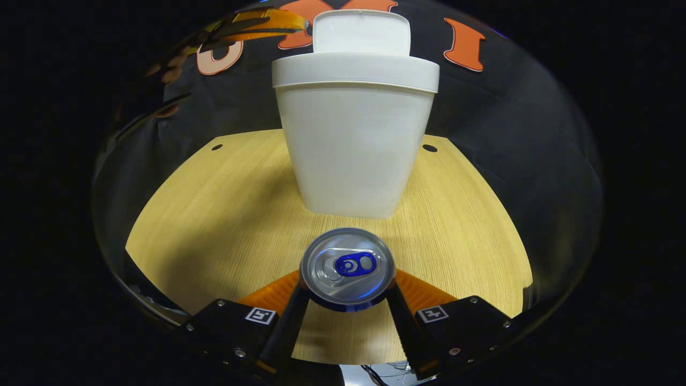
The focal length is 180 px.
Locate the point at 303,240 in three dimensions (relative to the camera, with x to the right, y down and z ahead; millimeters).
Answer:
(-62, 74, 247)

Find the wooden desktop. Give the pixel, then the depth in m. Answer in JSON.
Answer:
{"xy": [214, 214], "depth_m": 0.281}

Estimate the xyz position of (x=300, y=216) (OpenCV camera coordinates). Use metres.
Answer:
(-0.074, 0.037, 0.281)

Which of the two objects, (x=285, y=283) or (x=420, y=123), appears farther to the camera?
(x=420, y=123)

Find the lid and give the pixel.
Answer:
(362, 32)

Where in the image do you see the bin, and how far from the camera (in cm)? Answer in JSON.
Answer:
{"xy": [353, 145], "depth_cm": 17.7}

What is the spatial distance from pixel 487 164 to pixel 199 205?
0.937m

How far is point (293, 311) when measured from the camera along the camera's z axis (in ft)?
0.258

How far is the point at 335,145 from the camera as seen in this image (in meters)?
0.181

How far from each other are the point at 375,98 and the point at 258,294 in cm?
20.2

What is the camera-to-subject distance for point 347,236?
0.116 metres

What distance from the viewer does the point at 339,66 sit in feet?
0.361

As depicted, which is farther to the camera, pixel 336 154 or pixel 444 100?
pixel 444 100

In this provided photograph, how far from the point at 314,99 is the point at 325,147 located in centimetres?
6.4

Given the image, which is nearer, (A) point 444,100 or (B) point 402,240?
(B) point 402,240

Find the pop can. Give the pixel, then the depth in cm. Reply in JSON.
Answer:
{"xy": [347, 268], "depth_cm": 10.0}

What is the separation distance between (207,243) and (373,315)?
0.302 metres

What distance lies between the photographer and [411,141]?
168 mm

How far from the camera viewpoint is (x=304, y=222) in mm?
272

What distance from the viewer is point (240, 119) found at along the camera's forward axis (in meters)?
0.541

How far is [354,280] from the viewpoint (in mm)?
97
